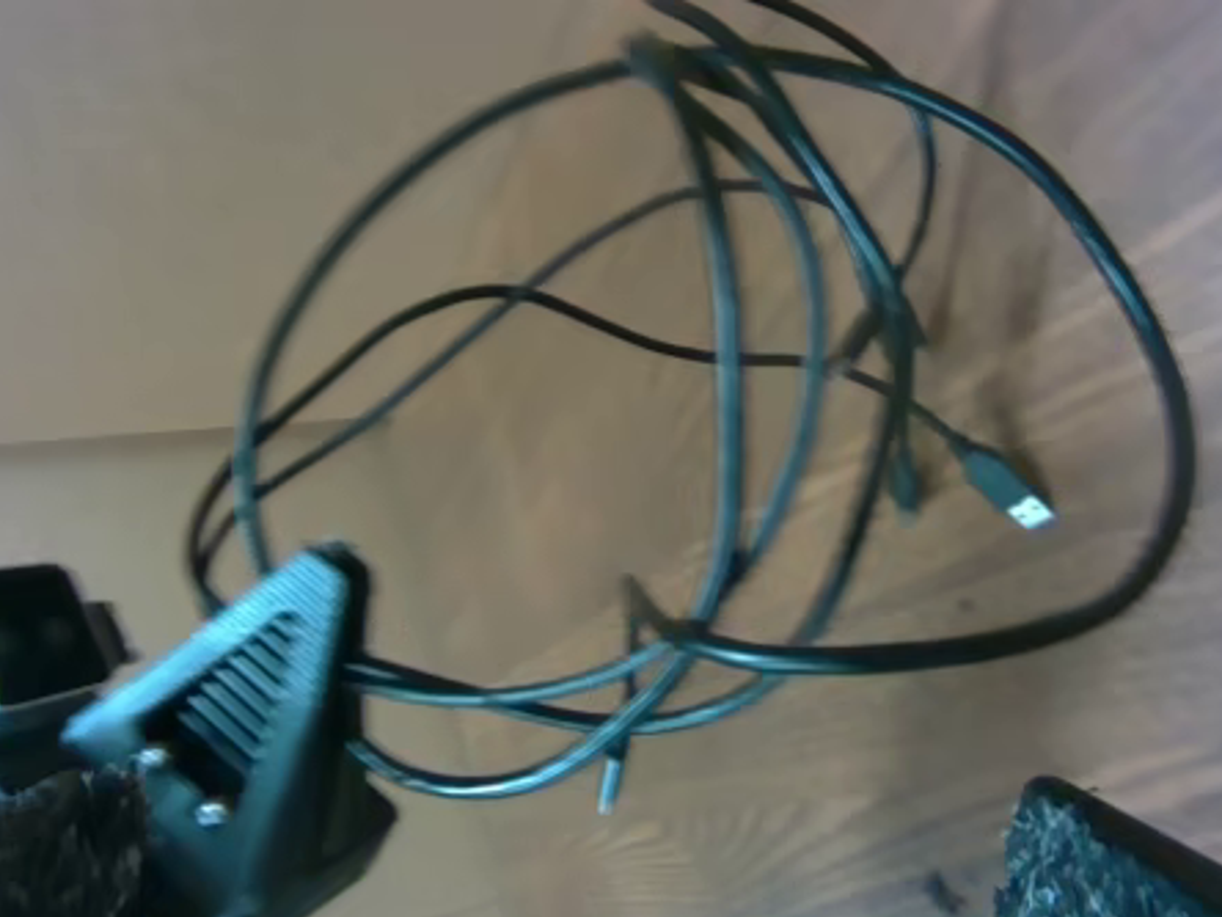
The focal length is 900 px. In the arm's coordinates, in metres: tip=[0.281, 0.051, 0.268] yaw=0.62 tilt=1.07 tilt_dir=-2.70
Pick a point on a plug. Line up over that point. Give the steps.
Plug: pixel (992, 477)
Where the gripper would land: right of the picture
Offset right in the picture ~ -0.154 m
Offset up in the picture ~ -0.031 m
Picture right, in the arm's axes = (cos(yaw), sin(yaw)) = (cos(0.62), sin(0.62)) = (0.814, 0.581)
Picture up, in the arm's axes = (-sin(yaw), cos(yaw)) = (-0.581, 0.814)
Move = offset right * picture right + offset up * picture up = -0.154 * (0.814, 0.581) + (-0.031) * (-0.581, 0.814) = (-0.107, -0.115) m
Target = tip + move = (0.281, 0.051) + (-0.107, -0.115) = (0.174, -0.064) m
Length of the move = sqrt((-0.107)**2 + (-0.115)**2) = 0.157 m
Lined up to begin with (within 0.02 m)? 0.157 >= 0.02, so no
